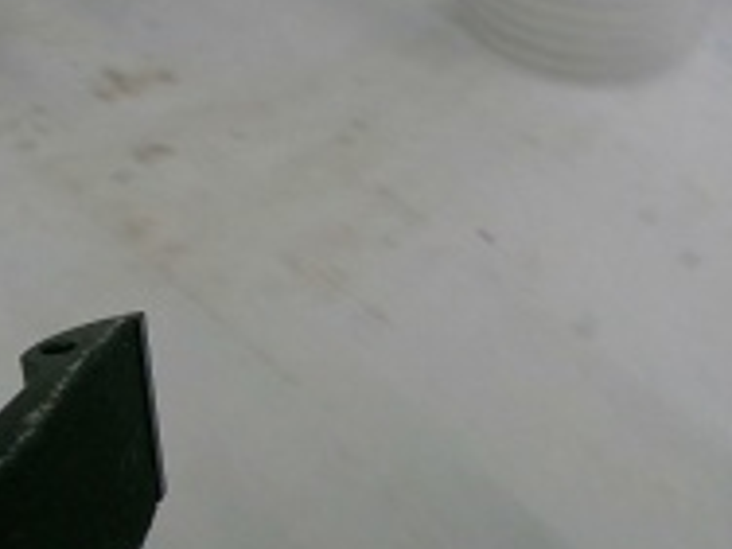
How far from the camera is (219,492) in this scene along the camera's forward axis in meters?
0.145

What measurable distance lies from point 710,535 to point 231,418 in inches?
3.39

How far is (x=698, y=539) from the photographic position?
13.7 cm

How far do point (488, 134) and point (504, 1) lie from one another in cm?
3.9

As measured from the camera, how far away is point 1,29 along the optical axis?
24.6cm

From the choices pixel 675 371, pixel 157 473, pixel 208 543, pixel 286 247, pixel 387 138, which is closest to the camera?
pixel 157 473

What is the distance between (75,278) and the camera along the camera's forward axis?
0.180 meters

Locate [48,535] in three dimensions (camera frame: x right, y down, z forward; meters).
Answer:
(-0.027, 0.023, 0.073)

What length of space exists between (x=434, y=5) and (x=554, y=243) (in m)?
0.100

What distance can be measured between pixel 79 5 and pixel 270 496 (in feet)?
0.564

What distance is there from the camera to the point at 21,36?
0.242m

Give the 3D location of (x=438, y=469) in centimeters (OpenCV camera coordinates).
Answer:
(1.3, 3.4, 14.7)

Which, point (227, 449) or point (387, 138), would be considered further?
point (387, 138)

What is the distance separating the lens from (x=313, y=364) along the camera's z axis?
16.3 cm

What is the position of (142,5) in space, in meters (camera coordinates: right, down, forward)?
(-0.065, -0.078, 0.253)

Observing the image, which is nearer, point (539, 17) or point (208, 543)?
point (208, 543)

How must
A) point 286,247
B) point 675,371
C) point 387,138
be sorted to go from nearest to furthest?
point 675,371 → point 286,247 → point 387,138

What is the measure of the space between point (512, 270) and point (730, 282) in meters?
0.046

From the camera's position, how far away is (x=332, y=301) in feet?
0.571

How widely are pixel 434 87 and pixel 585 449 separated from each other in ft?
0.367

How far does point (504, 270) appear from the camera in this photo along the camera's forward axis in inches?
7.07

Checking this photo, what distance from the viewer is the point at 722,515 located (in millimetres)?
140

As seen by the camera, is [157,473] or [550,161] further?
[550,161]
